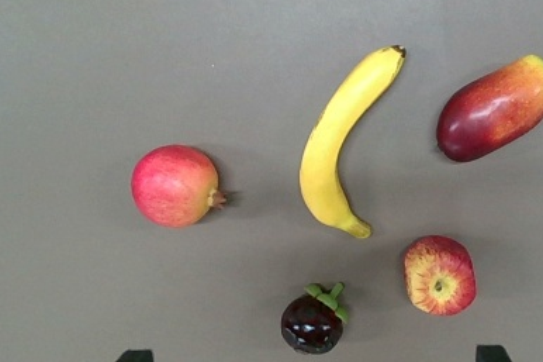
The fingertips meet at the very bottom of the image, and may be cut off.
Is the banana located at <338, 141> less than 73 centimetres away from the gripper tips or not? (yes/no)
yes
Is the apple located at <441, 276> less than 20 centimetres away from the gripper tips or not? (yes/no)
no
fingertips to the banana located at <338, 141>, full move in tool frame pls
left: 0.4 centimetres, then up: 4.3 centimetres, then forward: 35.0 centimetres
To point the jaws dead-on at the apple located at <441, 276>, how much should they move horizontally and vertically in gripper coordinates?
right: 8.9 centimetres, then down: 7.8 centimetres
